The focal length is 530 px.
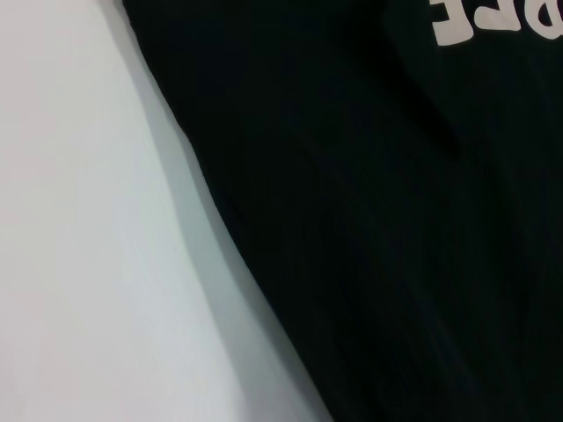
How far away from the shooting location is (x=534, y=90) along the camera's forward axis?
281mm

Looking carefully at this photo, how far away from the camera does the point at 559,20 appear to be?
11.99 inches

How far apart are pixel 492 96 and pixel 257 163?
137 millimetres

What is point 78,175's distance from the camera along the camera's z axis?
18.1 centimetres

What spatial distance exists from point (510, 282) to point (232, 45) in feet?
0.513

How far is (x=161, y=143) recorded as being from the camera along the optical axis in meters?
0.196

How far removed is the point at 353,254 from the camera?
204 mm

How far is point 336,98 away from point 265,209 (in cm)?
6.0

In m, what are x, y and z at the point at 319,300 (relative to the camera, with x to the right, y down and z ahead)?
(0.017, 0.033, 0.201)

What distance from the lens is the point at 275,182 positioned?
203 mm

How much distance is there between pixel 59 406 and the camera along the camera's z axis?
0.161 meters

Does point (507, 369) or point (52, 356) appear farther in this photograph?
point (507, 369)

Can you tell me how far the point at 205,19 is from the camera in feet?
0.677

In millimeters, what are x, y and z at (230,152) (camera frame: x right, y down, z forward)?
(-17, -23, 202)

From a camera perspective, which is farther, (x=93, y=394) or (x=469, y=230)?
(x=469, y=230)

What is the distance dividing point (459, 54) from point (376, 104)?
6.4 centimetres

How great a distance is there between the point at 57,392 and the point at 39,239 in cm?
4.7

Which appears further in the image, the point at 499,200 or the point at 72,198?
the point at 499,200

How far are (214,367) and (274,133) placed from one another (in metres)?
0.089

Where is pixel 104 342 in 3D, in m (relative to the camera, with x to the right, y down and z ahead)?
(-0.054, 0.041, 0.171)

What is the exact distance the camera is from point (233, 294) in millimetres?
193
